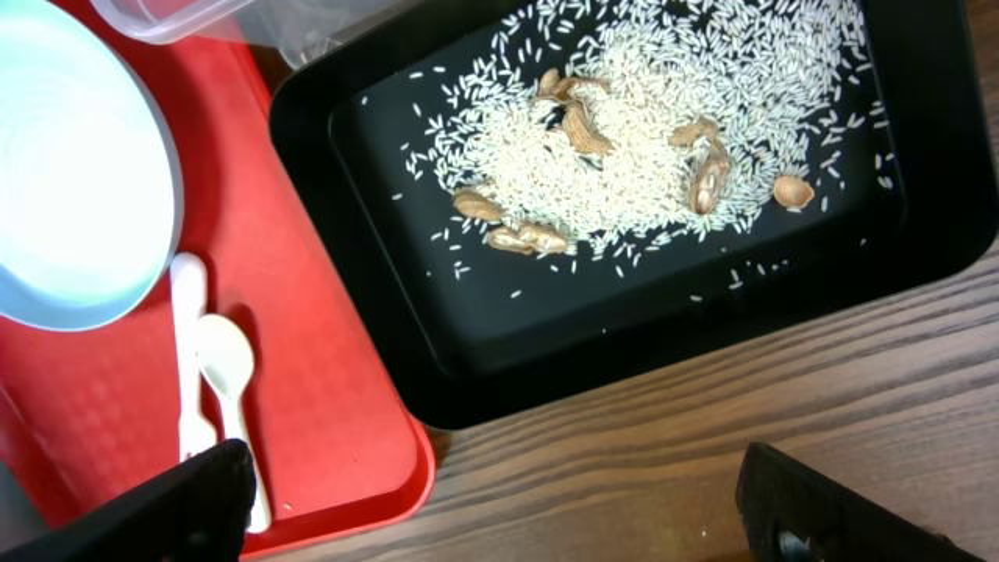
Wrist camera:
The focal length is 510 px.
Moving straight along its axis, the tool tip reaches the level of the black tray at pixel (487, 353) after 6.7 in.
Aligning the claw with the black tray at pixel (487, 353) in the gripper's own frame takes 0.2 in left and 3.4 in down.
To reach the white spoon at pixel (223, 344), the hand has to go left.
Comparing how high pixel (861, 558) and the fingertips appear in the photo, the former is lower.
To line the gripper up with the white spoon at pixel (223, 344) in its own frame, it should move 6.4 in left and 3.5 in down.
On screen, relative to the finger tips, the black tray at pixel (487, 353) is higher.
